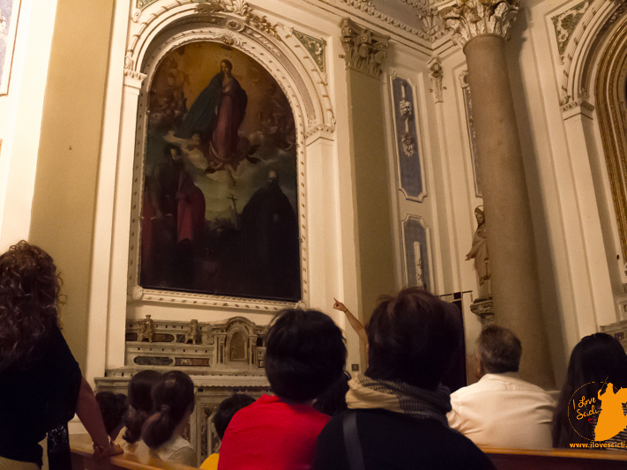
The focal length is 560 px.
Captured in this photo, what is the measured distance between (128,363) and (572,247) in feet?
20.9

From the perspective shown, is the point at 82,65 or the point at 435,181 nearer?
the point at 82,65

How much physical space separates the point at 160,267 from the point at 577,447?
5.58 meters

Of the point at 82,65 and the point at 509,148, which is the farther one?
the point at 509,148

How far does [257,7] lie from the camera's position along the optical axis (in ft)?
29.0

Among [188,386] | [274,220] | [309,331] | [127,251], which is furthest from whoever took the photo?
[274,220]

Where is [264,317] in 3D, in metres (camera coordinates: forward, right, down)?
(7.80, -0.68, 1.15)

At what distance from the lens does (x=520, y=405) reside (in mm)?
2939

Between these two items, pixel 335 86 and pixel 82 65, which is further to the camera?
pixel 335 86

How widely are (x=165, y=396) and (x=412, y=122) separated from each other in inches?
325

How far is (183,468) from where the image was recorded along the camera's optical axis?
1.98 metres

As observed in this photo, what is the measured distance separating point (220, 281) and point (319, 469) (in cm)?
628

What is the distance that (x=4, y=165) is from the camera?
6.32 m

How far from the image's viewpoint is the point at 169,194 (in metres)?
7.53

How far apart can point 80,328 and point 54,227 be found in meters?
1.17

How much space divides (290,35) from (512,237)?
467cm

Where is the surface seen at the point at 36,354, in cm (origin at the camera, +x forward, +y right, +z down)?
(222, -110, 48)

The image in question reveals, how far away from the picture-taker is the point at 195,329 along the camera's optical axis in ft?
23.0

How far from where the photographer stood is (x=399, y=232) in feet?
30.4

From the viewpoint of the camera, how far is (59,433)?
2.25 metres

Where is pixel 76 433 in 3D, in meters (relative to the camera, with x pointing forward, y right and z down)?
(5.89, -2.50, 2.09)

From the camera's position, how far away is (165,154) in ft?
25.0

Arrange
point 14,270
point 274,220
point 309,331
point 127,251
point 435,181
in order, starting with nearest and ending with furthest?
point 309,331
point 14,270
point 127,251
point 274,220
point 435,181
